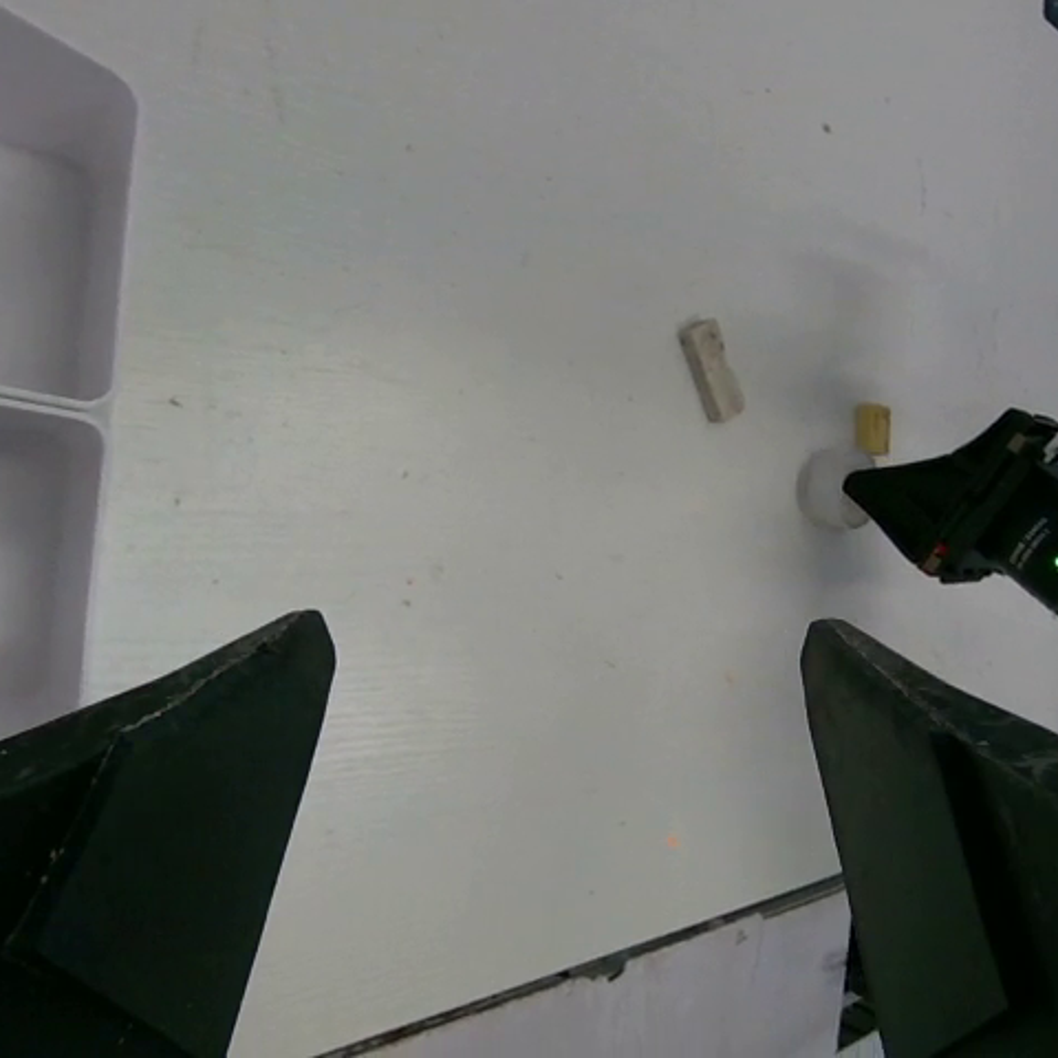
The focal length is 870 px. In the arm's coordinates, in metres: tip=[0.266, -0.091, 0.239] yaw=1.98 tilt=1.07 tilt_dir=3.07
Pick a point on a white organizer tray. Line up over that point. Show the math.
White organizer tray: at (20, 126)
Going straight down, the gripper lands at: (198, 582)
Error right in the picture ≈ -0.058 m
Error up in the picture ≈ 0.147 m
Picture right, in the arm's axes = (cos(yaw), sin(yaw)) = (cos(1.98), sin(1.98)) = (-0.398, 0.917)
Picture up, in the arm's axes = (-sin(yaw), cos(yaw)) = (-0.917, -0.398)
Move = error right · picture right + error up · picture up = -0.058 · (-0.398, 0.917) + 0.147 · (-0.917, -0.398) = (-0.112, -0.112) m
Target = tip + move = (0.266, -0.091) + (-0.112, -0.112) = (0.154, -0.203) m
Length of the move = √((-0.112)² + (-0.112)²) = 0.158 m
Lined up before moving (within 0.02 m)? 0.158 ≥ 0.02, so no
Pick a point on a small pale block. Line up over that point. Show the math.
Small pale block: at (702, 336)
Going straight down, the gripper lands at: (198, 582)
Error right in the picture ≈ 0.248 m
Error up in the picture ≈ 0.126 m
Picture right, in the arm's axes = (cos(yaw), sin(yaw)) = (cos(1.98), sin(1.98)) = (-0.398, 0.917)
Picture up, in the arm's axes = (-sin(yaw), cos(yaw)) = (-0.917, -0.398)
Move = error right · picture right + error up · picture up = 0.248 · (-0.398, 0.917) + 0.126 · (-0.917, -0.398) = (-0.214, 0.177) m
Target = tip + move = (0.266, -0.091) + (-0.214, 0.177) = (0.052, 0.086) m
Length of the move = √((-0.214)² + 0.177²) = 0.278 m
Lined up before moving (within 0.02 m)? 0.278 ≥ 0.02, so no
